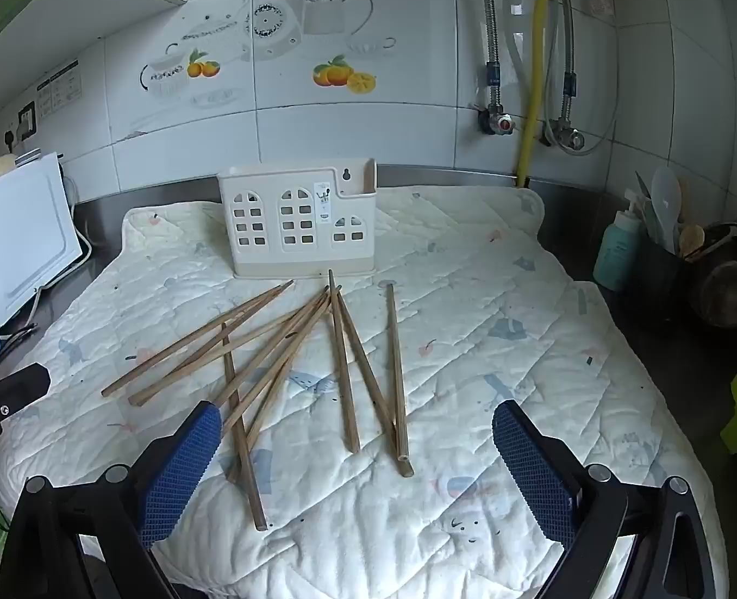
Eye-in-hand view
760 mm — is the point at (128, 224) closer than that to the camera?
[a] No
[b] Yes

b

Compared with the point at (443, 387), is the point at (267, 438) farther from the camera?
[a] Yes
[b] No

b

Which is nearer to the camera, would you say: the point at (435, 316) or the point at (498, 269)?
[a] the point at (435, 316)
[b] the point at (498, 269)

a

